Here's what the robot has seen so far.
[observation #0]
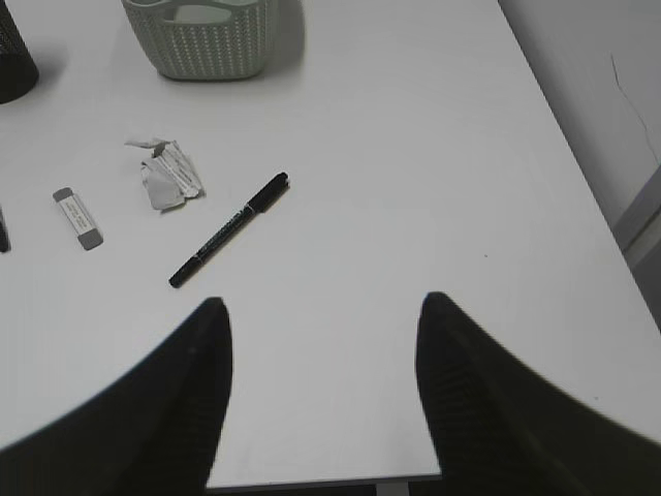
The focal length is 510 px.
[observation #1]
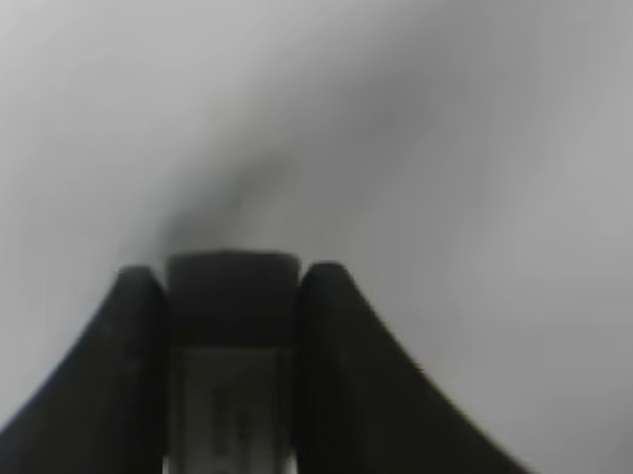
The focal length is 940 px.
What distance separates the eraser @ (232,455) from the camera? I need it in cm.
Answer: 11.6 cm
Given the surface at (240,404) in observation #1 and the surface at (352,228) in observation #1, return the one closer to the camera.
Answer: the surface at (240,404) in observation #1
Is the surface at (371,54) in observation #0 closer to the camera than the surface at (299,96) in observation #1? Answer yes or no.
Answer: no
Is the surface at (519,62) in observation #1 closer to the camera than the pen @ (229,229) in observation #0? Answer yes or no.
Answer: yes
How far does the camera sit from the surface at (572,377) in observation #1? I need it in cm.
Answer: 16.1 cm
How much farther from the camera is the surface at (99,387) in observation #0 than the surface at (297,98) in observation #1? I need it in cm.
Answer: 20.4 cm
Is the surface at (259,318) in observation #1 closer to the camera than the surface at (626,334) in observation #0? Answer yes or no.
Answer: yes
